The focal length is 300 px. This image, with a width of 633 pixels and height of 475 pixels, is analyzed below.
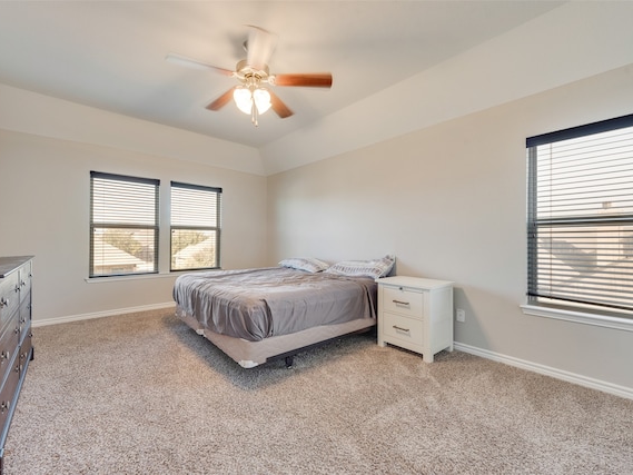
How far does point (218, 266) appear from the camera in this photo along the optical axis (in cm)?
514

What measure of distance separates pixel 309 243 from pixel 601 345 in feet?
11.4

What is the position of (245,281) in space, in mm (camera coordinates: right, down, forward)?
(-795, 492, 3229)

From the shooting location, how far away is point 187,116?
378 cm

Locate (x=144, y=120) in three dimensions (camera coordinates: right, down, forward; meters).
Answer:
(-2.36, -1.60, 3.93)

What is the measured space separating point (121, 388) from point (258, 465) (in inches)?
52.3

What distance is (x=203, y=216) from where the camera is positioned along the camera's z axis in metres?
4.97

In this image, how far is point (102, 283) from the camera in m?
3.93

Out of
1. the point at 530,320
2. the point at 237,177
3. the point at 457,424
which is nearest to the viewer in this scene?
the point at 457,424

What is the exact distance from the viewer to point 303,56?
8.48 feet

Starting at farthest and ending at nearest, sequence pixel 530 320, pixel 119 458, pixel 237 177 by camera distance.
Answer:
pixel 237 177 > pixel 530 320 > pixel 119 458

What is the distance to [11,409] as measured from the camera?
1.60 meters

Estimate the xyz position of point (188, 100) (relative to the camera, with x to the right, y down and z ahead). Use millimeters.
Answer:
(-1491, -1587, 3357)

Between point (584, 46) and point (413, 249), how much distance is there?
2.10 m

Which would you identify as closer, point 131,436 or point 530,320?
point 131,436

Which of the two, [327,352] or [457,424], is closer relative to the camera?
[457,424]

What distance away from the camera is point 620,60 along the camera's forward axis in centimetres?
215

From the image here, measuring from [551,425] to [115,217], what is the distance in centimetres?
503

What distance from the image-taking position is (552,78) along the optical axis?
7.93ft

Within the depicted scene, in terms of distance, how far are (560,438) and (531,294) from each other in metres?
1.20

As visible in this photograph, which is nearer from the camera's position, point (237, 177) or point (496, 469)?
point (496, 469)

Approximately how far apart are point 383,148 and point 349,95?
790mm

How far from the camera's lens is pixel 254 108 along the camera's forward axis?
2.73 metres
